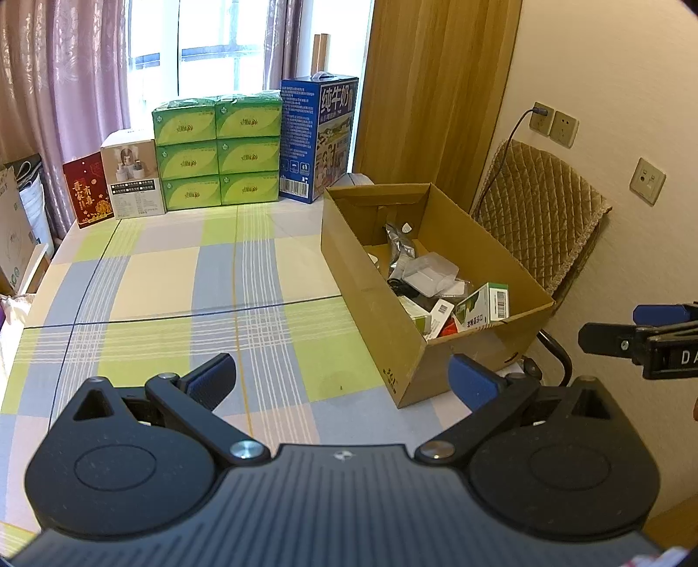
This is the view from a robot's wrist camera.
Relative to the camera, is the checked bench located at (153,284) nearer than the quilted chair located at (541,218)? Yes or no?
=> yes
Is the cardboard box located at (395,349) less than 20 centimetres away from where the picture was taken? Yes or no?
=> no
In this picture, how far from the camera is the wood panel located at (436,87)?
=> 78.2 centimetres
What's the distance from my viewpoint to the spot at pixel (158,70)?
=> 121.8 centimetres
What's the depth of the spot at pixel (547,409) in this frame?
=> 7.7 centimetres
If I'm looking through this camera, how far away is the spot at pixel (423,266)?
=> 49.0 centimetres
